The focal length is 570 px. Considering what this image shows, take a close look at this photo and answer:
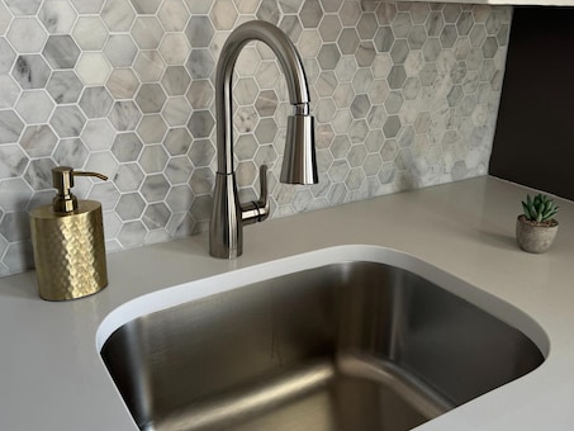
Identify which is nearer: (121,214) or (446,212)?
(121,214)

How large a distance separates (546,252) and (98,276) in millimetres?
833

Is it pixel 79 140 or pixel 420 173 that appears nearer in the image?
pixel 79 140

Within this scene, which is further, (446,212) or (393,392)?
(446,212)

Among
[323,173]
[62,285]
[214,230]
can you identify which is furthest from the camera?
[323,173]

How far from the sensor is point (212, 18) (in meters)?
1.02

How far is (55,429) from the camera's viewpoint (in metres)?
0.64

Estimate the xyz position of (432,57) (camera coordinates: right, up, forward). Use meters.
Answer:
(0.34, 0.37, 1.34)

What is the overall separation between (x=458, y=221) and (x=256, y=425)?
61 cm

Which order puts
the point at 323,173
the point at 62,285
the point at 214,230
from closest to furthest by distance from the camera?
the point at 62,285 → the point at 214,230 → the point at 323,173

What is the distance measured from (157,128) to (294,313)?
428 mm

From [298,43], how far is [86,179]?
0.49 m

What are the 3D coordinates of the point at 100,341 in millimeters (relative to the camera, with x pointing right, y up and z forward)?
(-270, -183, 827)

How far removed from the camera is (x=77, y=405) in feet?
2.23

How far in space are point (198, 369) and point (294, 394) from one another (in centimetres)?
20

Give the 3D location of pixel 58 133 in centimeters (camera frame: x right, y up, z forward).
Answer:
(-38, 14, 94)

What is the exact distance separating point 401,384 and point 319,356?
16cm

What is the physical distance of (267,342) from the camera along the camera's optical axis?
1.08 metres

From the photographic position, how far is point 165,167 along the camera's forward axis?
41.8 inches

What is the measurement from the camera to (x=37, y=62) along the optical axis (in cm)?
88

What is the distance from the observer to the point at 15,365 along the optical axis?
0.75 m

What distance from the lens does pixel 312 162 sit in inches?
33.6

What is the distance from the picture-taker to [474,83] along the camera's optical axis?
1446mm
